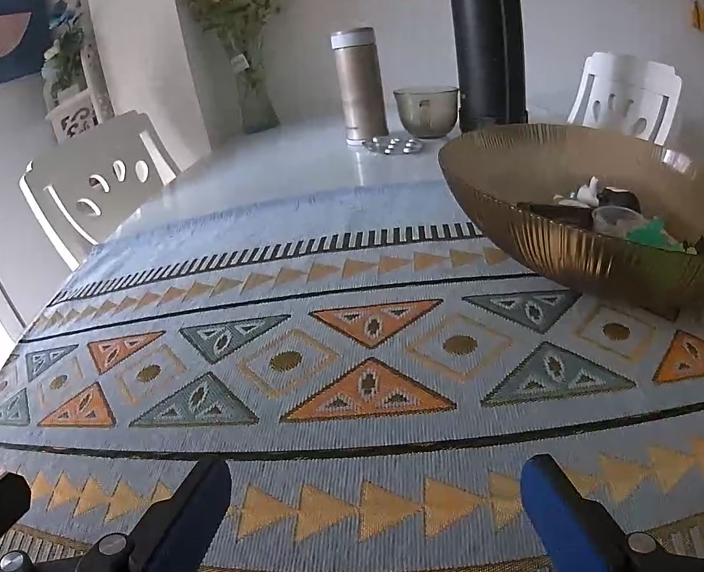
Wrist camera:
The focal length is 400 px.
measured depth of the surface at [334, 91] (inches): 36
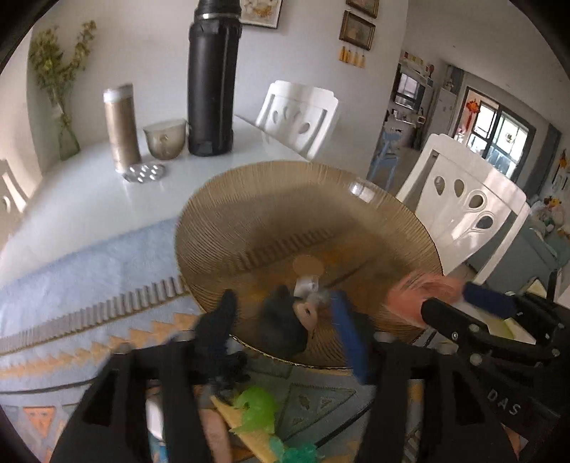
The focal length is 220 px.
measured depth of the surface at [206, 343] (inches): 3
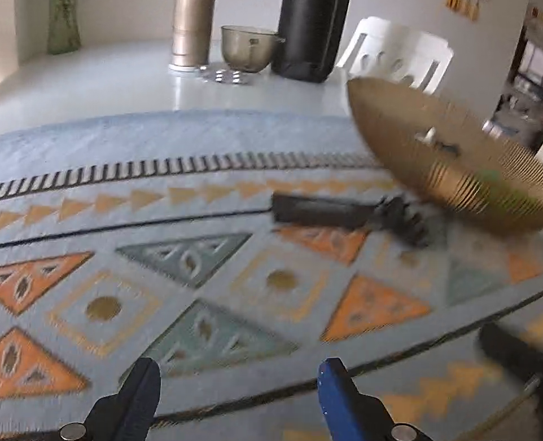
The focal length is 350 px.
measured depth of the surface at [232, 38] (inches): 21
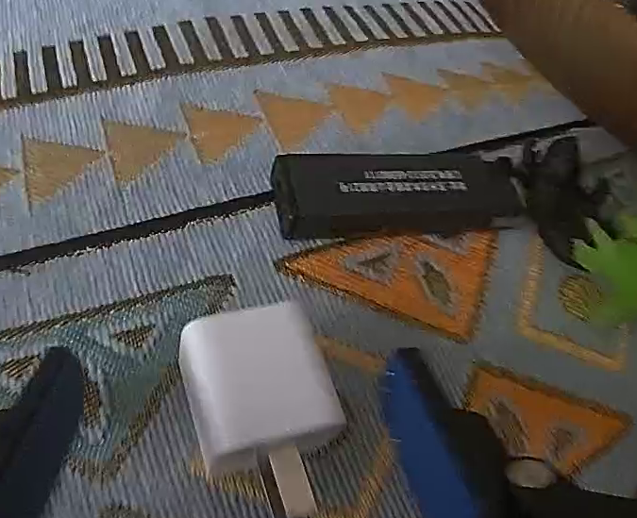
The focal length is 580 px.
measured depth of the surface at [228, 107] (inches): 7
